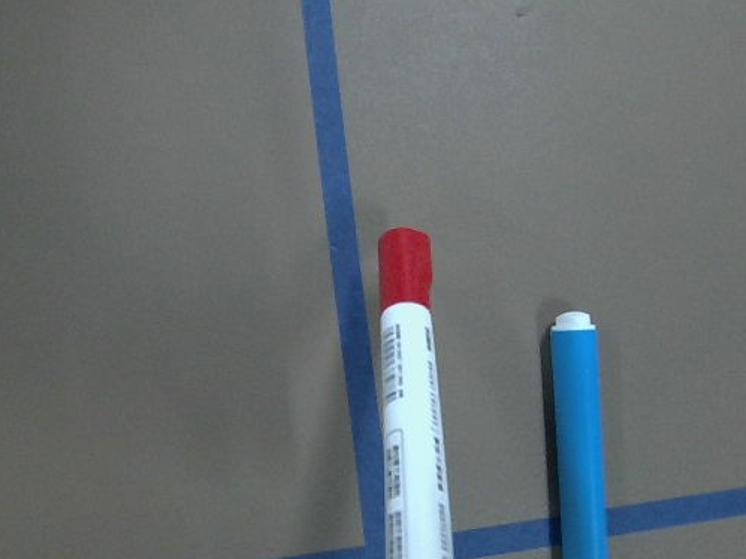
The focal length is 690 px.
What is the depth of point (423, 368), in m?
0.181
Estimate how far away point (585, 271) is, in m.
0.252
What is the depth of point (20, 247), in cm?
22.4
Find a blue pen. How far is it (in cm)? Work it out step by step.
Position in the image: (573, 332)
Edge pixels: (559, 484), (603, 482)
Span in pixels = √((603 − 559)² + (484 − 482)²) = 44 px
Real span ≈ 1.4 cm
Depth = focal length × real span / span in pixels = 690 × 1.4 / 44 = 22.0 cm
